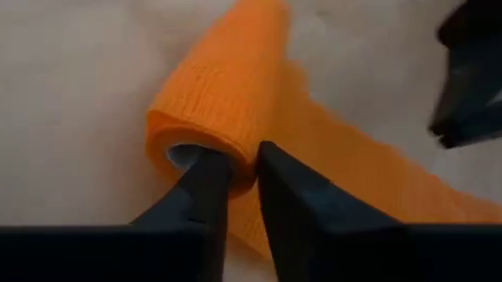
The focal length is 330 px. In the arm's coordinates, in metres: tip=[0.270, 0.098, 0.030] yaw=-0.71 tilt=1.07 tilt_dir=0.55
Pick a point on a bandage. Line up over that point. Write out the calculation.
Bandage: at (221, 107)
Going straight down, the gripper lands at: (193, 193)
Offset right in the picture ≈ -0.013 m, ignoring height (the point only appears right of the landing spot because of the viewpoint)
Offset up in the picture ≈ 0.011 m
Picture right, in the arm's axes = (cos(yaw), sin(yaw)) = (cos(-0.71), sin(-0.71)) = (0.758, -0.652)
Picture up, in the arm's axes = (-sin(yaw), cos(yaw)) = (0.652, 0.758)
Move = offset right · picture right + offset up · picture up = -0.013 · (0.758, -0.652) + 0.011 · (0.652, 0.758) = (-0.003, 0.017) m
Goal = tip + move = (0.270, 0.098) + (-0.003, 0.017) = (0.267, 0.115) m
Distance to move = √((-0.003)² + 0.017²) = 0.017 m
Lined up to begin with (within 0.02 m)? 0.017 < 0.02, so yes
